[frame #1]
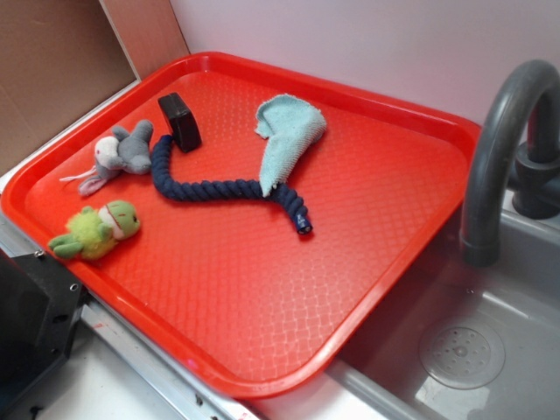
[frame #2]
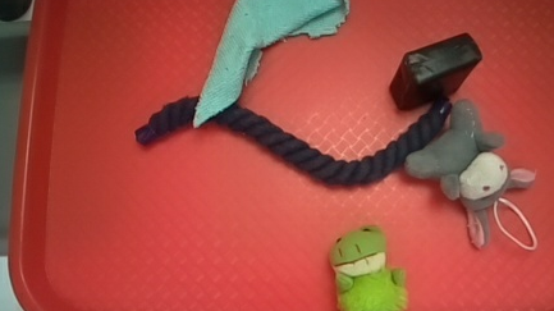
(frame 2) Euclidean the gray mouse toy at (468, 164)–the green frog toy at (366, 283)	3.9in.
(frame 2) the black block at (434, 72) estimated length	2.4in.
